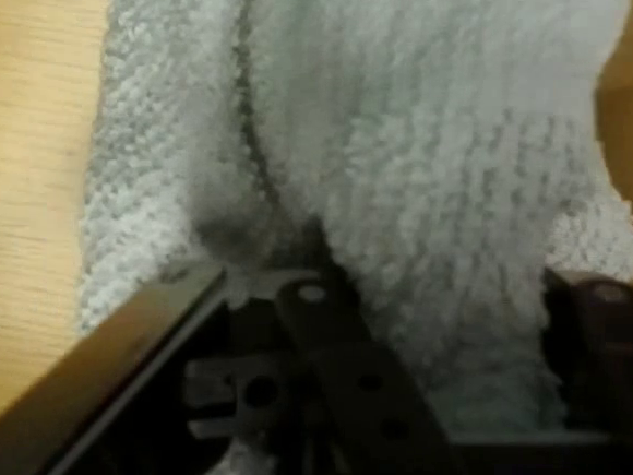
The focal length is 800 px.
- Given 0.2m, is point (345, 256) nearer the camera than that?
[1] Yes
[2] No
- 1
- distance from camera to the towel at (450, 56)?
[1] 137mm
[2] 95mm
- 1
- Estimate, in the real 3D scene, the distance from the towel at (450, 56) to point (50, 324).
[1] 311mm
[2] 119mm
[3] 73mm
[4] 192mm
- 1
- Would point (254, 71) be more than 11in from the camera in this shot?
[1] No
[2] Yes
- 1
